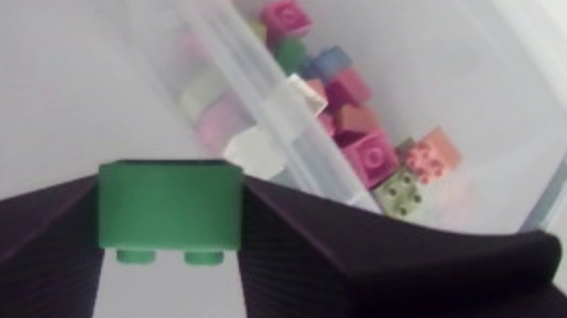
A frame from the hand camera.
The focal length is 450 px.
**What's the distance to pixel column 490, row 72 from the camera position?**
about 270 millimetres

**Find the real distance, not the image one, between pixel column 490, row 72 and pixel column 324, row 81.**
about 128 millimetres

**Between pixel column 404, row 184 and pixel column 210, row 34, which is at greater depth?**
pixel column 404, row 184

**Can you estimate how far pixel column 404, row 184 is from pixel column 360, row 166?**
about 35 millimetres

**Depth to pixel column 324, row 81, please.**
about 341 millimetres

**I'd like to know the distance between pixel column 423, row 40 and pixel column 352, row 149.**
about 90 millimetres

